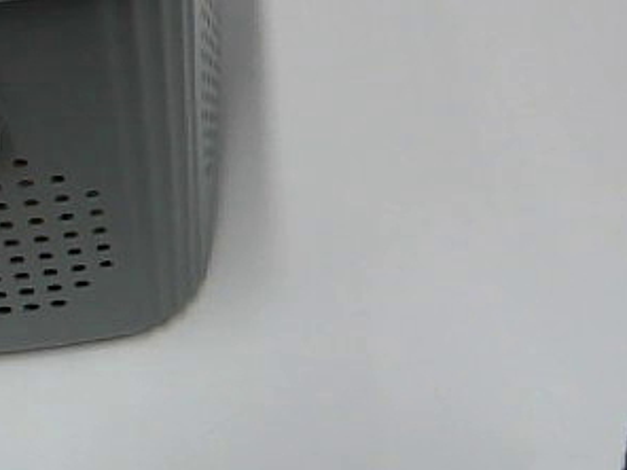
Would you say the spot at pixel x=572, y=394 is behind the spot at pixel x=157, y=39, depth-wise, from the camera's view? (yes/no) Yes
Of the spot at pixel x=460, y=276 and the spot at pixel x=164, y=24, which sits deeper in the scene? The spot at pixel x=460, y=276
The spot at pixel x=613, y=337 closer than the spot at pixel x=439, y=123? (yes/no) Yes
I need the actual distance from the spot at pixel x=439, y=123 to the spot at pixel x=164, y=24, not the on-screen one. Approx. 23.5cm
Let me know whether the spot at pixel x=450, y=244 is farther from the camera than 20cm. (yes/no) Yes
